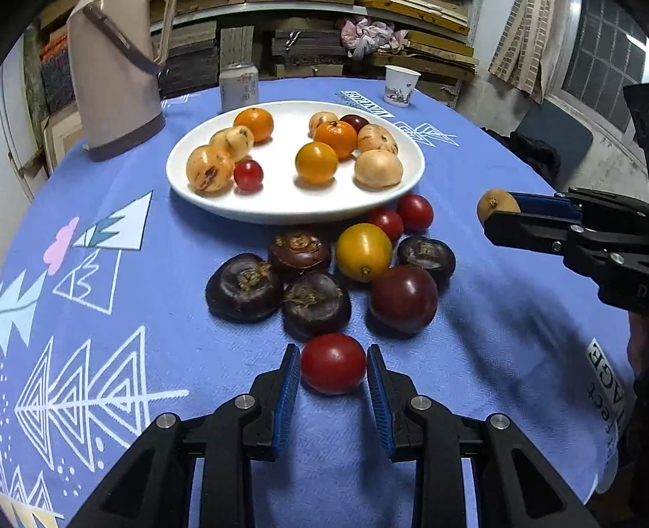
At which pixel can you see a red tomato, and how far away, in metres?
(334, 363), 0.116 metres

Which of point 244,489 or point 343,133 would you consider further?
point 343,133

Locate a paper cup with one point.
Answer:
[401,86]

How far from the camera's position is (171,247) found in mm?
191

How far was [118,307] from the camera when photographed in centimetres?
15.2

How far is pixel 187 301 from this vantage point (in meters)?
0.161

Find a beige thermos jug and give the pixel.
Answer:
[112, 72]

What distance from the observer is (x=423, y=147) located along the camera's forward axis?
342 mm

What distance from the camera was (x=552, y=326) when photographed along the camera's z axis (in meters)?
0.162

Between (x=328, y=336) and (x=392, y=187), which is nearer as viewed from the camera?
(x=328, y=336)

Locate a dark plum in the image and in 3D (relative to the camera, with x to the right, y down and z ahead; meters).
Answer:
(404,297), at (0.042, 0.017, 0.133)

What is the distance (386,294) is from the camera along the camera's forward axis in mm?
138

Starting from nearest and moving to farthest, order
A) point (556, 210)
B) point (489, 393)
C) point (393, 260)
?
point (556, 210), point (489, 393), point (393, 260)

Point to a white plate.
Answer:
(289, 202)

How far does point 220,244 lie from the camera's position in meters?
0.195

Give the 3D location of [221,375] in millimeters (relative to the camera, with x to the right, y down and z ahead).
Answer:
(-59, 61, 133)

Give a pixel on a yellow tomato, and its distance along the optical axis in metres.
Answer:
(363, 252), 0.158 metres

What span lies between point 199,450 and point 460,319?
6.76 inches

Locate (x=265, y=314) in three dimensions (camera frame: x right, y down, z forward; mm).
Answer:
(-35, 29, 151)

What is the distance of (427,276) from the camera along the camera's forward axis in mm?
145

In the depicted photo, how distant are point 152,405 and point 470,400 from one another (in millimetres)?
189

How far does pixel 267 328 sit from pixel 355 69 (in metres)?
1.542

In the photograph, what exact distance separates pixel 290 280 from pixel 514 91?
177.0 cm
